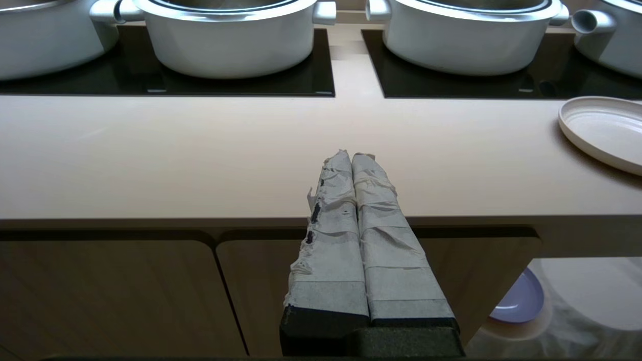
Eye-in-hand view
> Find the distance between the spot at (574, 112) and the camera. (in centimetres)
Around 54.5 cm.
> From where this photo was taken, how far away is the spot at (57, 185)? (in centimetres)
Approximately 40.1 cm.
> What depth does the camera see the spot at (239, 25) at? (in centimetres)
Looks like 52.5 cm.
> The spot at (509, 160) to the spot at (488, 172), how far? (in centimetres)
Close to 4.8 cm.
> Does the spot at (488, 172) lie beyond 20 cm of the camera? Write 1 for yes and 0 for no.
1
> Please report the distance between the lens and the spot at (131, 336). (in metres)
Close to 0.529 m.
